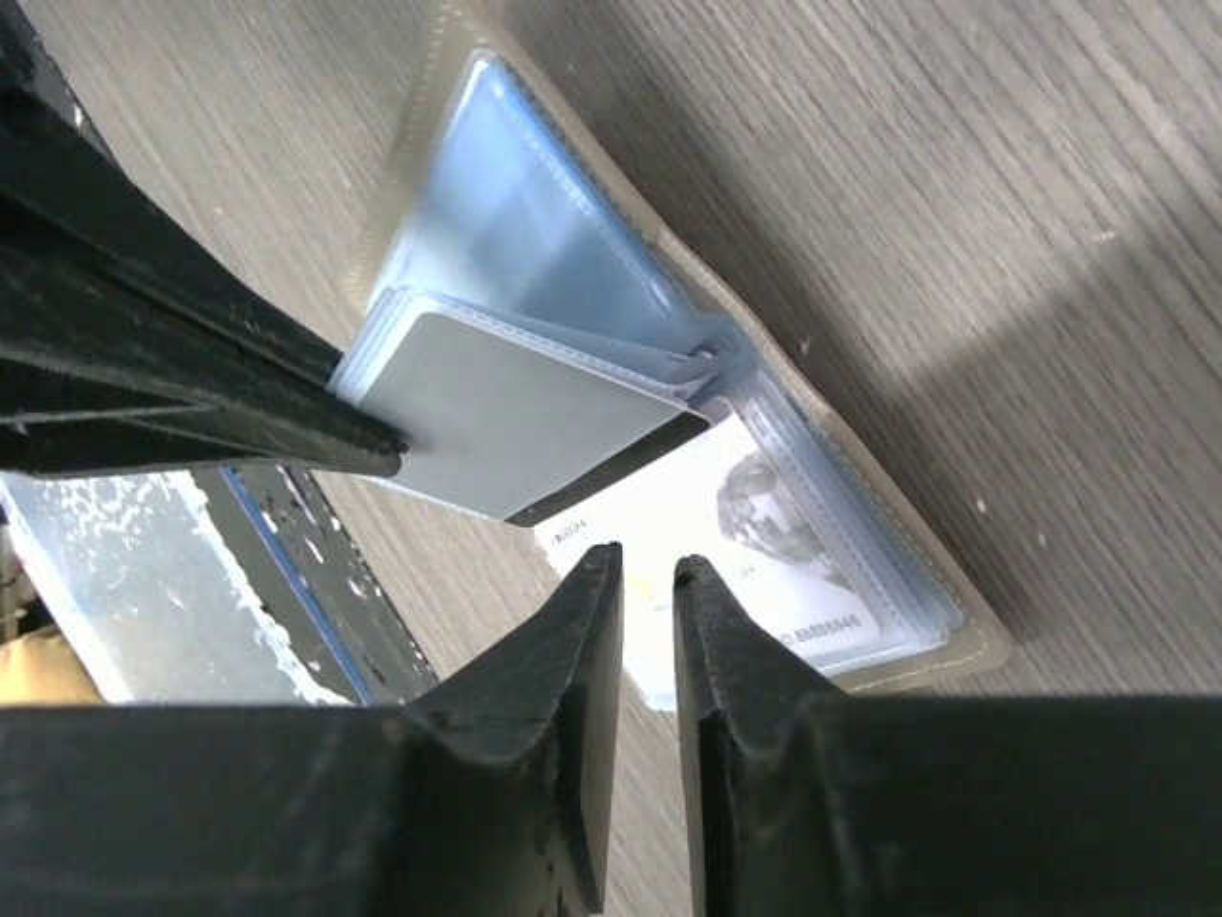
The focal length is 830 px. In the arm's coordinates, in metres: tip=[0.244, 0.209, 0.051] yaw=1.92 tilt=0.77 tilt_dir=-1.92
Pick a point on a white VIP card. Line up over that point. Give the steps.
White VIP card: at (709, 505)
Where the gripper would land: (732, 509)
Gap right in the image ~ -0.005 m
Gap up in the image ~ 0.000 m
Image right, in the arm's axes = (cos(yaw), sin(yaw)) = (cos(1.92), sin(1.92)) = (-0.342, 0.940)
Image up, in the arm's axes = (-sin(yaw), cos(yaw)) = (-0.940, -0.342)
Move = gap right * image right + gap up * image up = -0.005 * (-0.342, 0.940) + 0.000 * (-0.940, -0.342) = (0.002, -0.005) m
New position = tip + move = (0.244, 0.209) + (0.002, -0.005) = (0.246, 0.204) m
Distance to move = sqrt(0.002**2 + (-0.005)**2) = 0.005 m
Lined up to begin with (within 0.02 m)? 0.005 < 0.02, so yes
